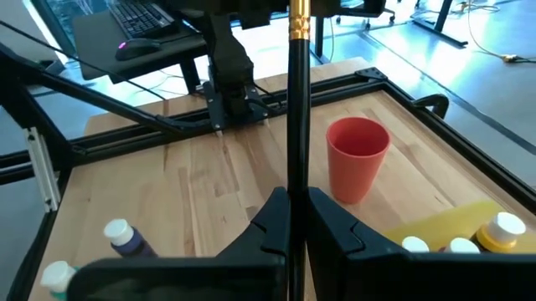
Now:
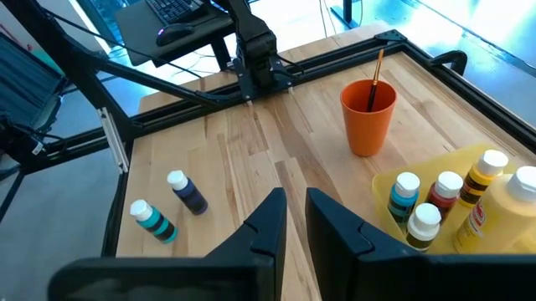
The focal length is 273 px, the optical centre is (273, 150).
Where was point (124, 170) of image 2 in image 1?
[52, 208]
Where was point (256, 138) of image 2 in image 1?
[225, 175]
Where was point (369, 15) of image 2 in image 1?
[339, 52]
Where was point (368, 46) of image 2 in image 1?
[348, 81]
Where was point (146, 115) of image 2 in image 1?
[91, 139]
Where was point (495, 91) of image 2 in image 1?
hidden
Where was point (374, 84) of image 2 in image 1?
[364, 124]
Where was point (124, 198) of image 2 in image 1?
[45, 247]
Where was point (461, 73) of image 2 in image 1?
[442, 118]
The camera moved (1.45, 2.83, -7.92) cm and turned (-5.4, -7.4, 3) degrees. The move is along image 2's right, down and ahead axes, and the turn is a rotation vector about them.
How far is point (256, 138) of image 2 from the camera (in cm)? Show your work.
Match in image 1: (225, 175)
Lens distortion: small
With the camera's turn undone = (225, 175) rotated by (5.4, 7.4, -3) degrees = (262, 151)
Parallax in y = 151 - 138 = 13 px
Pixels from centre = 151 - 150 = 1 px
Depth = (focal length * move down - pixels from centre * move ahead) / parallax = (273 * 2.83 - 1 * (-7.92)) / 13 = (772.59 - (-7.92)) / 13 = 780.51 / 13 = 60.0 cm
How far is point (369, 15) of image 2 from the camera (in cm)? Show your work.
Match in image 1: (339, 52)
Lens distortion: small
With the camera's turn undone = (339, 52) rotated by (5.4, 7.4, -3) degrees = (375, 12)
Parallax in x = 375 - 369 = 6 px, too small to triangulate
Depth ≈ 270.1 cm
